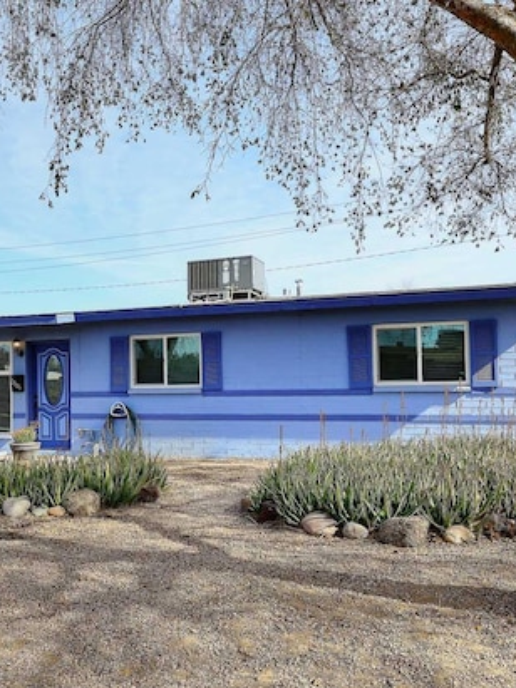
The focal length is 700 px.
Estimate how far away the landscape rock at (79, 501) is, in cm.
687.1
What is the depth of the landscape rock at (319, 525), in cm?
595.7
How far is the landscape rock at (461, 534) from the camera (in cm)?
558.2
